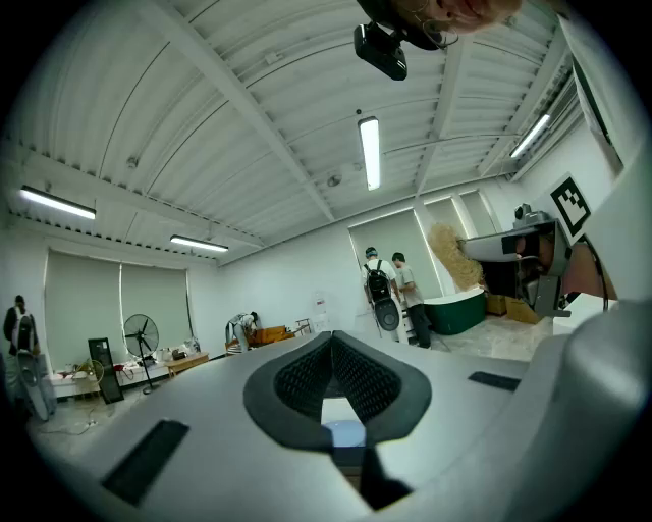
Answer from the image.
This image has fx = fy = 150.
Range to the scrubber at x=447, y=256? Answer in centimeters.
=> 14.9 cm
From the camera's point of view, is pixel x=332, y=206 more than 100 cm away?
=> yes
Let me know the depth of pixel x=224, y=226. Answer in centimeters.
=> 253.7 cm
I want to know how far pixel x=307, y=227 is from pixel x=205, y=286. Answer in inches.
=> 126.0 in
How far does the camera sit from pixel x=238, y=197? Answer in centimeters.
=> 200.6 cm
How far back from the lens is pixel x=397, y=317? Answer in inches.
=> 77.3 in
